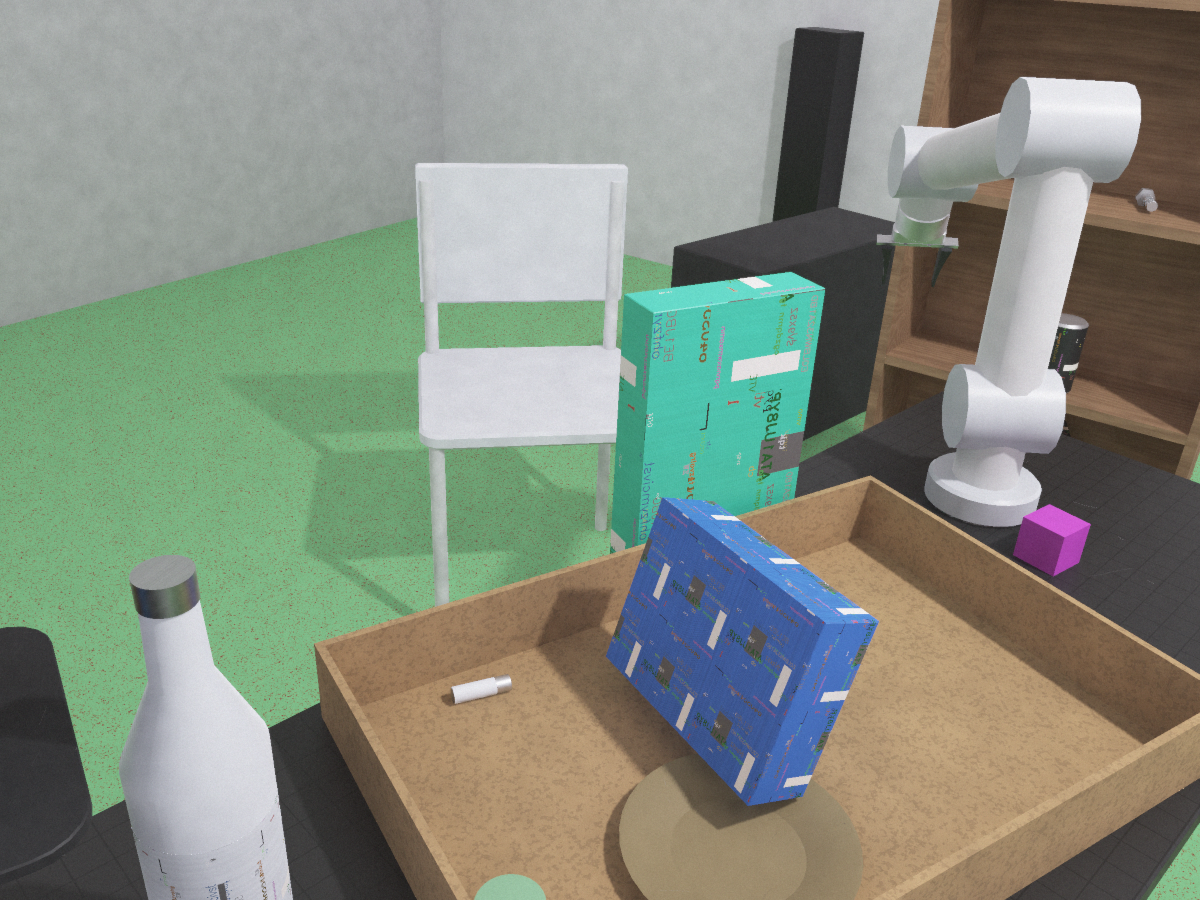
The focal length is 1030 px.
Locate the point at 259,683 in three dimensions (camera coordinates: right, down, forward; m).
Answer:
(-0.634, 0.434, 1.916)

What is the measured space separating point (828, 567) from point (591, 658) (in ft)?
0.956

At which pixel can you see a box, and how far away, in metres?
(712, 396), 0.946 metres

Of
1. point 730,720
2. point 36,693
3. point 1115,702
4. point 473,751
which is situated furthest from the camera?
point 1115,702

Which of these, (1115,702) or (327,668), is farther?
(1115,702)

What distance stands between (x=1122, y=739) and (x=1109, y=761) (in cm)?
3.4

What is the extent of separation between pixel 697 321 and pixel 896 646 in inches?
13.92

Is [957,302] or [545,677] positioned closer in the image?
[545,677]

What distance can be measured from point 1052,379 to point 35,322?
3.363 m

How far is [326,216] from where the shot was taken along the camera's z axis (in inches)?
172.63

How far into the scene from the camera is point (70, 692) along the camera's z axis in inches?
73.74

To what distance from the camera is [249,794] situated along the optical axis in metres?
0.541

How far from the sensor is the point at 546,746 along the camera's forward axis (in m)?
0.820

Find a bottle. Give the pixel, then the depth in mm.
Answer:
[197, 758], 519 mm

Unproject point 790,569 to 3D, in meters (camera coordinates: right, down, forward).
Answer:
(0.142, 0.089, 0.765)

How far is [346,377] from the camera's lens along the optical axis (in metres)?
3.165

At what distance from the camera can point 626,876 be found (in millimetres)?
712

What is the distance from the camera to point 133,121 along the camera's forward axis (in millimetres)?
3570

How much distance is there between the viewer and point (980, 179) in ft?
3.986
